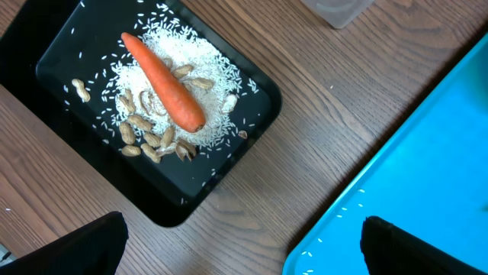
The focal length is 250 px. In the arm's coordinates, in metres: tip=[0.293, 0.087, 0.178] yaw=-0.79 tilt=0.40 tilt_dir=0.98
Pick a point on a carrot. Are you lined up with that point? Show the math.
Carrot: at (185, 111)
Going straight down, the gripper lands at: (258, 159)
Gap right in the image ≈ -0.069 m
Gap up in the image ≈ 0.050 m
Image right, in the arm's axes = (cos(yaw), sin(yaw)) = (cos(-0.79), sin(-0.79)) = (0.704, -0.710)
Image up, in the arm's axes = (-sin(yaw), cos(yaw)) = (0.710, 0.704)
Move = gap right · image right + gap up · image up = -0.069 · (0.704, -0.710) + 0.050 · (0.710, 0.704) = (-0.013, 0.084) m
New position = tip + move = (0.293, 0.087) + (-0.013, 0.084) = (0.280, 0.171) m
Distance to move = √((-0.013)² + 0.084²) = 0.085 m
Lined up (within 0.02 m)? 0.085 ≥ 0.02, so no
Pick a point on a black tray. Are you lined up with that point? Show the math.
Black tray: at (41, 63)
Going straight down, the gripper lands at: (258, 159)
Gap right in the image ≈ -0.256 m
Gap up in the image ≈ 0.108 m
Image right, in the arm's axes = (cos(yaw), sin(yaw)) = (cos(-0.79), sin(-0.79)) = (0.704, -0.710)
Image up, in the arm's axes = (-sin(yaw), cos(yaw)) = (0.710, 0.704)
Move = gap right · image right + gap up · image up = -0.256 · (0.704, -0.710) + 0.108 · (0.710, 0.704) = (-0.104, 0.258) m
New position = tip + move = (0.293, 0.087) + (-0.104, 0.258) = (0.189, 0.345) m
Distance to move = √((-0.104)² + 0.258²) = 0.278 m
Lined up (within 0.02 m)? 0.278 ≥ 0.02, so no
